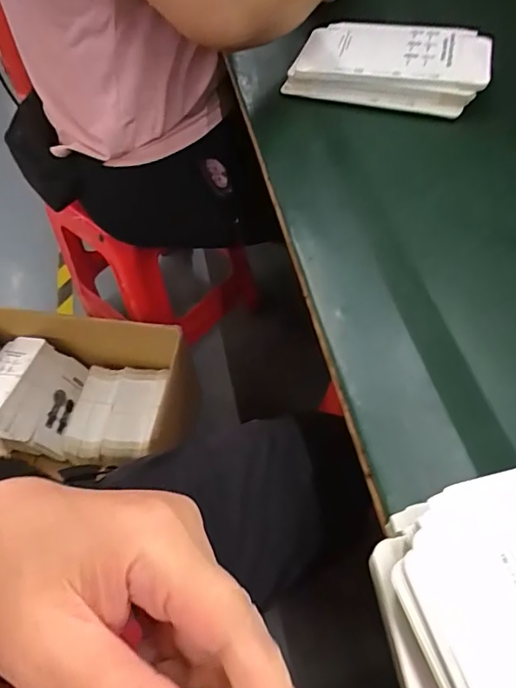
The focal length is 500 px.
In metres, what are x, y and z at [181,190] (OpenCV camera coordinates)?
(-0.117, -0.233, 0.754)

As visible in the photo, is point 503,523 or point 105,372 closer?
point 503,523

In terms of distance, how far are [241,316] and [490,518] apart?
1111mm

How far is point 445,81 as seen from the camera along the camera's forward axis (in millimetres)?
496

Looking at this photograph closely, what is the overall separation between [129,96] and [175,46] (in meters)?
0.089

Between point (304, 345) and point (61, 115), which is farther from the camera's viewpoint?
point (304, 345)

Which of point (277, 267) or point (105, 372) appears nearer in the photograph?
point (105, 372)

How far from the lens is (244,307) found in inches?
51.93

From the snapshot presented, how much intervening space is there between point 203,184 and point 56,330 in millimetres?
496

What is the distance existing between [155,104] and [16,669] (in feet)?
2.189

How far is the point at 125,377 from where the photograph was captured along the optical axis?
1097 mm

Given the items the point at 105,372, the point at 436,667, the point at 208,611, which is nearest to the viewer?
the point at 208,611

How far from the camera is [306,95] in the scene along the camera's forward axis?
548 mm

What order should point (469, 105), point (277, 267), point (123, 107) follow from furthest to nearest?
1. point (277, 267)
2. point (123, 107)
3. point (469, 105)

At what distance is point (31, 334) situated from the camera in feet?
3.517

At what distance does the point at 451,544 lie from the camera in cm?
24.7

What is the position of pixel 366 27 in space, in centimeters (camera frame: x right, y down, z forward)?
(12.4, -36.4, 57.0)

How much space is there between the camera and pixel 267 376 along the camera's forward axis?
1.508 m

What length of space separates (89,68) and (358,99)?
1.191ft

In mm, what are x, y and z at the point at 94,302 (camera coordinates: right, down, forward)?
(-399, -100, 1206)

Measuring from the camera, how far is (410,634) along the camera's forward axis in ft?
0.863

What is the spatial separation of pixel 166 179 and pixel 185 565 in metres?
0.673

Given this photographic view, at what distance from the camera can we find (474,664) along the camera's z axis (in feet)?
0.724
